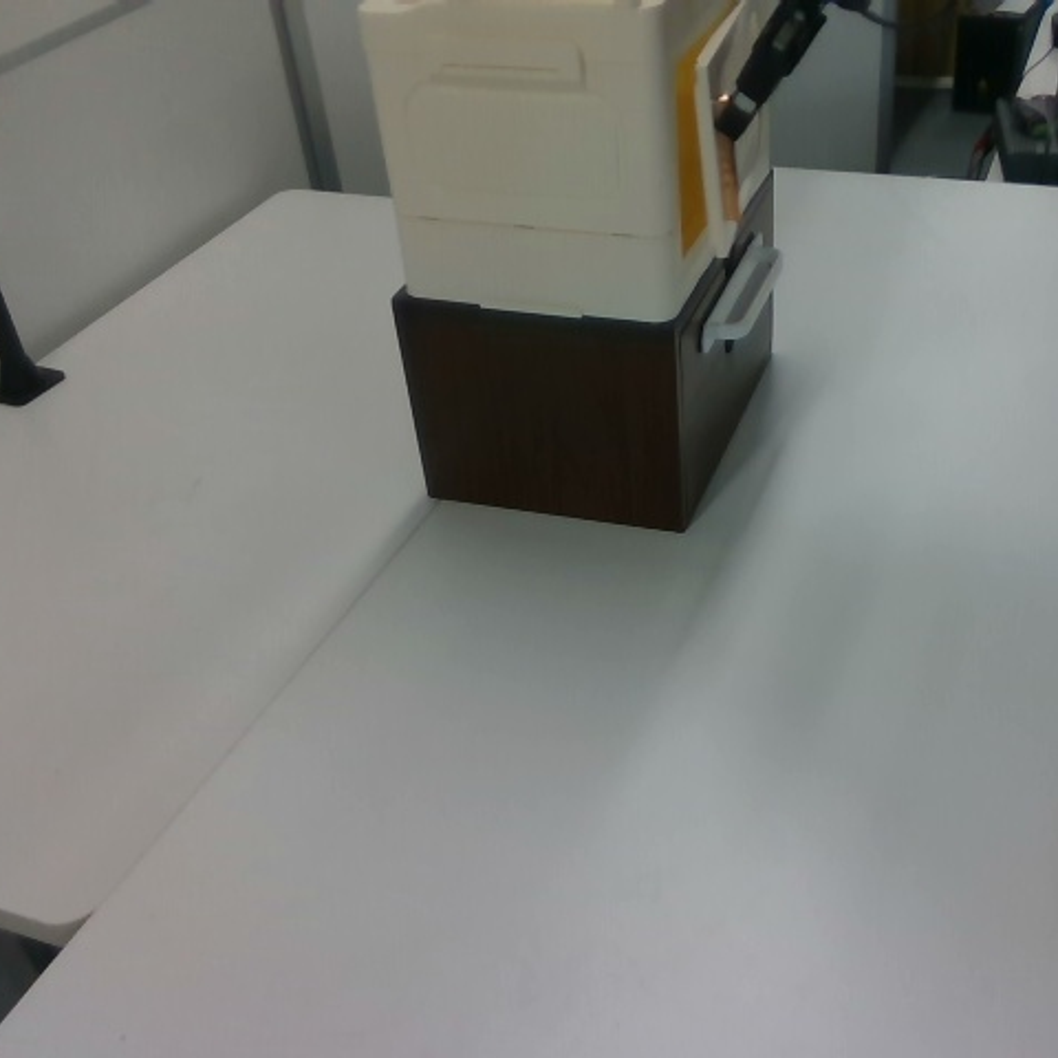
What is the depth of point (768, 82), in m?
0.97
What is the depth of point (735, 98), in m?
1.01
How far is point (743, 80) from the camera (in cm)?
98.9
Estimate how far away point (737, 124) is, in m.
1.02
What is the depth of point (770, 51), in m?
0.95
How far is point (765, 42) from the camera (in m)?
0.94
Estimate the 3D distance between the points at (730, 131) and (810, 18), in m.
0.11
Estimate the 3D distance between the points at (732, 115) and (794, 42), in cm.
7.6
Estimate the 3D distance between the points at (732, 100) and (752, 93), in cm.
3.0
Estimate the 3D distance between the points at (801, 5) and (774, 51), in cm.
3.8
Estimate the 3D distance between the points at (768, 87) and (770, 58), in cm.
2.7
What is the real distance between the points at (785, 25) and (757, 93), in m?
0.06
